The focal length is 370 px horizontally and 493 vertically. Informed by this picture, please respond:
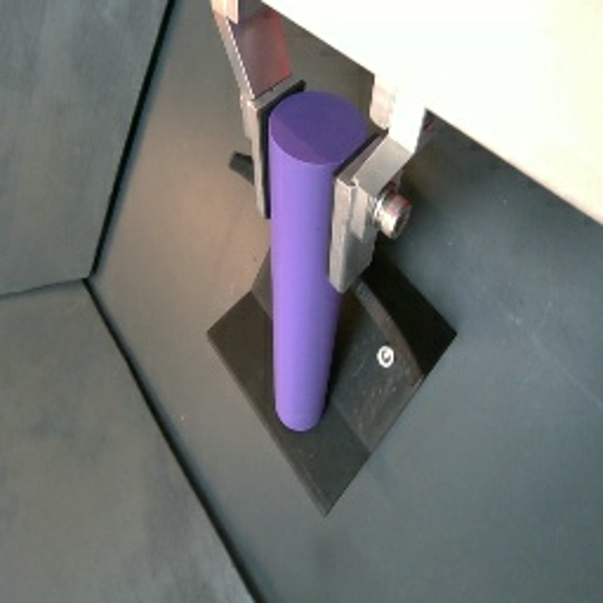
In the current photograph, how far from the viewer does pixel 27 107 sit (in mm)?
315

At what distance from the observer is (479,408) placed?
20.1 centimetres

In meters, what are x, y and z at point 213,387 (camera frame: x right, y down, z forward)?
(-0.069, 0.055, 0.311)

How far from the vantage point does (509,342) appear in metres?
0.190

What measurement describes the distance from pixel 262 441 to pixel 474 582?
156mm

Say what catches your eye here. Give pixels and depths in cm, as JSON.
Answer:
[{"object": "base plate", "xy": [378, 389], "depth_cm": 22.4}]

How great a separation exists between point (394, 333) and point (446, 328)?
59 mm

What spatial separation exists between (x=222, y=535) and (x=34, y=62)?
13.39 inches

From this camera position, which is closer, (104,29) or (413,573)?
(413,573)

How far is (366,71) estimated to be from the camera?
219mm

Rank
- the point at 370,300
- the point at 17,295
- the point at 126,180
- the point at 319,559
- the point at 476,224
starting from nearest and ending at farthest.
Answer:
the point at 370,300 → the point at 476,224 → the point at 319,559 → the point at 126,180 → the point at 17,295

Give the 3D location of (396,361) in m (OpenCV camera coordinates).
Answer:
(0.060, 0.027, 0.216)

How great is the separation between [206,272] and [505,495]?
0.237 meters

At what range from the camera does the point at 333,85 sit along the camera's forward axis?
23.0 cm

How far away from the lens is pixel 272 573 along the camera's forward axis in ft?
0.965

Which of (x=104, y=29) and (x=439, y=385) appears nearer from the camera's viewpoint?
(x=439, y=385)

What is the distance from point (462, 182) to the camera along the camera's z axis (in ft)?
0.642

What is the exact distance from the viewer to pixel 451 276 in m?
0.203
